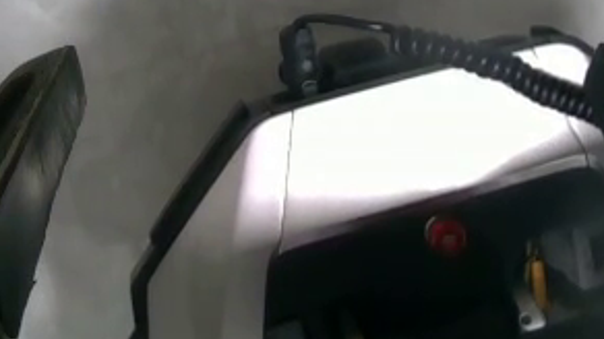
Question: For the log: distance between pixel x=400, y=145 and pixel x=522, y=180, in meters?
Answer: 0.095 meters

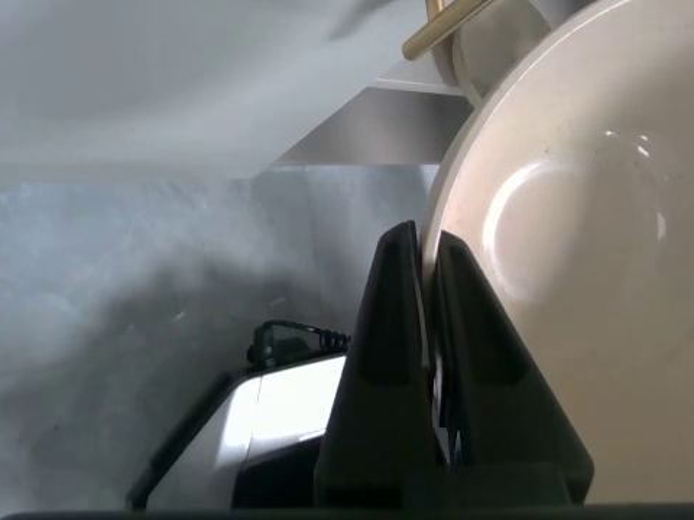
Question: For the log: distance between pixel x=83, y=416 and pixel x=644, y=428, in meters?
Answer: 0.687 meters

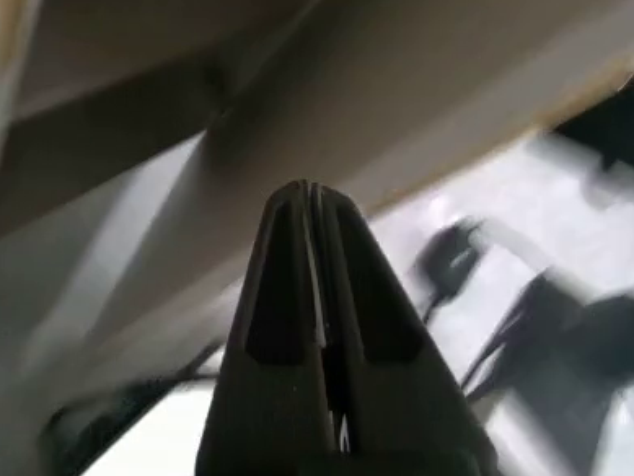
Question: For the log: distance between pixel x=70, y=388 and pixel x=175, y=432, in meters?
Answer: 0.235 meters

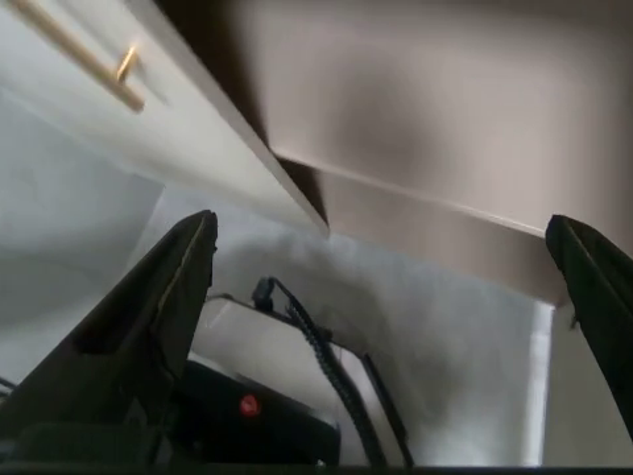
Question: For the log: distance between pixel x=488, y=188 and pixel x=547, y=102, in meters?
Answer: 0.111 meters

